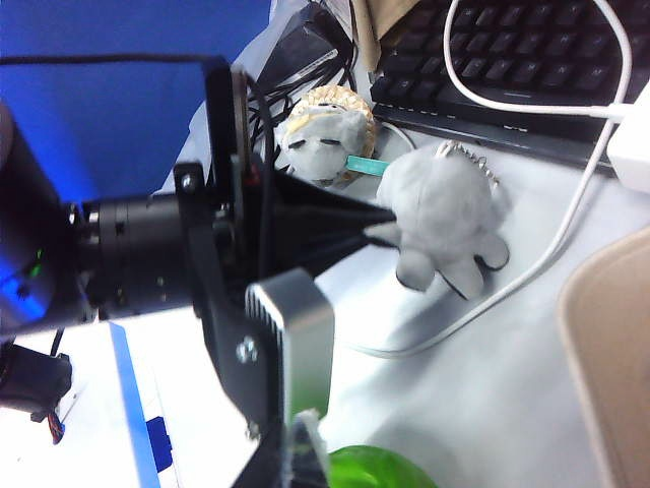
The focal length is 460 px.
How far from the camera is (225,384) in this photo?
18.1 centimetres

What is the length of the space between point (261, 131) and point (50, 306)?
324 mm

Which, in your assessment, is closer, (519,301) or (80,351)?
(519,301)

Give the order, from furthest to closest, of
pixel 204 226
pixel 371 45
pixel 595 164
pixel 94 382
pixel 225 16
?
pixel 225 16 → pixel 94 382 → pixel 371 45 → pixel 595 164 → pixel 204 226

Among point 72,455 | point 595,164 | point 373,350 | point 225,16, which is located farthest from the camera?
point 225,16

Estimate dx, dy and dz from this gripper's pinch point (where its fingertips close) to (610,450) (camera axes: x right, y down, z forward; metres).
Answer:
(0.093, 0.026, 0.044)

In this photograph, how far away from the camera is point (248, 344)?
154mm

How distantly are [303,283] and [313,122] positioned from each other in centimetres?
20.3

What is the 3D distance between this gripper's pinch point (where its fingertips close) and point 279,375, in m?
0.059

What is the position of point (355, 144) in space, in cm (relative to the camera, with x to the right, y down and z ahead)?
(1.8, -7.1, 33.5)

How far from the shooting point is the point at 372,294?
1.011ft

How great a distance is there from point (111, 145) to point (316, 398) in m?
0.469

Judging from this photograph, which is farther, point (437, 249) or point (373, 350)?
point (373, 350)

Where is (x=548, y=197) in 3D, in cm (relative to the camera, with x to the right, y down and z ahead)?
(12.3, -2.5, 26.2)

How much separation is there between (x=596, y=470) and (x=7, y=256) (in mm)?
247

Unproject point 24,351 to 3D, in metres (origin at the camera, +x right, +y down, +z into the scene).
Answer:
(-0.313, 0.111, 0.475)

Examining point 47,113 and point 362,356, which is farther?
point 47,113

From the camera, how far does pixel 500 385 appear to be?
0.233 meters

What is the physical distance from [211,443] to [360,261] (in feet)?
0.556

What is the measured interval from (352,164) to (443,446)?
0.642 ft

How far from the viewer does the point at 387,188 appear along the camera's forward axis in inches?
9.97

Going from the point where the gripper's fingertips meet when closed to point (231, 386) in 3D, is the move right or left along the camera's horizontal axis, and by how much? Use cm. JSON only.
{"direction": "left", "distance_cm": 2.9}

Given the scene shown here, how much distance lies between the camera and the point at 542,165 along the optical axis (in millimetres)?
274

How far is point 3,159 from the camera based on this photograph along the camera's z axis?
0.149m

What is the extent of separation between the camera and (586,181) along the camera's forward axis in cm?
23.7

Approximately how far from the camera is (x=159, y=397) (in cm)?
39.8

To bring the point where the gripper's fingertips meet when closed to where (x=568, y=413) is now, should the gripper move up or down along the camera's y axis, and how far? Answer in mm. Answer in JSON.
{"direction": "down", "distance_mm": 40}
